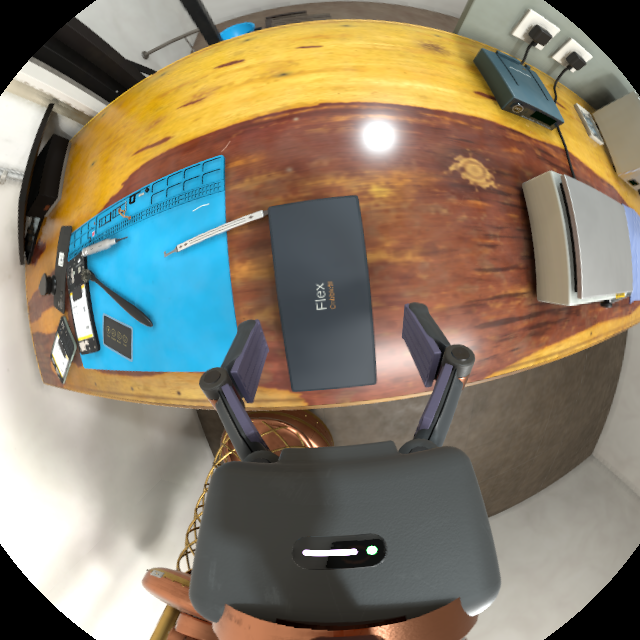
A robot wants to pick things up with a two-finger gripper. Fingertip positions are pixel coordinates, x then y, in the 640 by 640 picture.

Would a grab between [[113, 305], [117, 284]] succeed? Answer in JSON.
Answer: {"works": true}

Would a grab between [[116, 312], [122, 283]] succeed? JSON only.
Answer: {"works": true}

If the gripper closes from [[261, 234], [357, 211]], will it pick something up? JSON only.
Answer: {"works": false, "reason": "off_balance"}

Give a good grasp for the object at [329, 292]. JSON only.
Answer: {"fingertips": [[274, 300], [376, 289]]}

